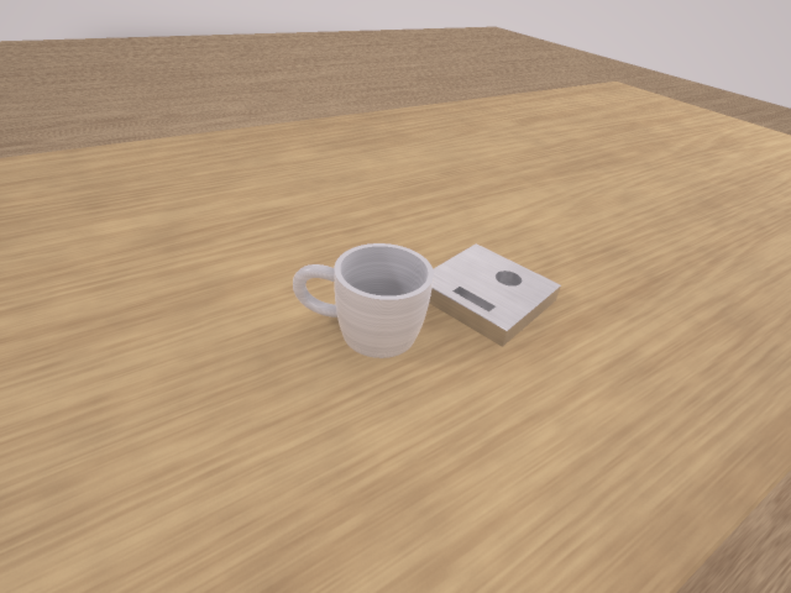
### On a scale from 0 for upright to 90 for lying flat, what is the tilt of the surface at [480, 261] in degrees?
approximately 90 deg

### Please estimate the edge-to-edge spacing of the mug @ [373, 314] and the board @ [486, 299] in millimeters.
approximately 26 mm

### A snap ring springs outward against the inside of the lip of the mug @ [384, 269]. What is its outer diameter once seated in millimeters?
approximately 63 mm

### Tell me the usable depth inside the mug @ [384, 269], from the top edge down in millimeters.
approximately 52 mm

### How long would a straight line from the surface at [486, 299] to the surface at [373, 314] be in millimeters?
approximately 116 mm

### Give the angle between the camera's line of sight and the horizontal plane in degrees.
approximately 37 deg

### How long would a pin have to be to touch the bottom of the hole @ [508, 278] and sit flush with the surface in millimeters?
approximately 12 mm

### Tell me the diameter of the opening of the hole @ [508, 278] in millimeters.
approximately 23 mm

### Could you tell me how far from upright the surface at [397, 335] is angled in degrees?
approximately 7 deg

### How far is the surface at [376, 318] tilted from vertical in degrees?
approximately 2 deg

